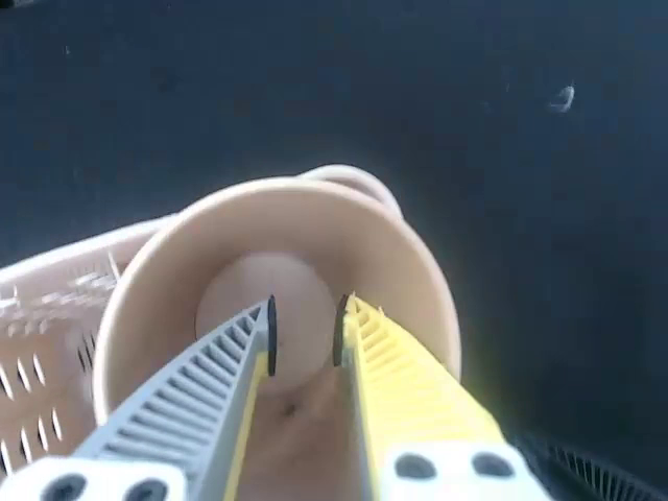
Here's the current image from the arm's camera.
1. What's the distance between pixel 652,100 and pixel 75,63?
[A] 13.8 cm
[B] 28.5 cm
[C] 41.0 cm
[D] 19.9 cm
C
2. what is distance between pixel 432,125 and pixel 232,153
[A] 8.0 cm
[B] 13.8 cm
B
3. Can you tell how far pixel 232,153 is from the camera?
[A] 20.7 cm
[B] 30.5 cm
B
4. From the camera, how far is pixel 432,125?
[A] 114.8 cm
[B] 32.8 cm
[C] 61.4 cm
B
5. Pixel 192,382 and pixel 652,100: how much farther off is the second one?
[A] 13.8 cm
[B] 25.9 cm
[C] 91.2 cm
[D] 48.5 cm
B
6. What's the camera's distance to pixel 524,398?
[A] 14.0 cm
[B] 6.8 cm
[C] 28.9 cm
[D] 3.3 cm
C
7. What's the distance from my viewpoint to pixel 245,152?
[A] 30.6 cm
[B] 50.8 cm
A
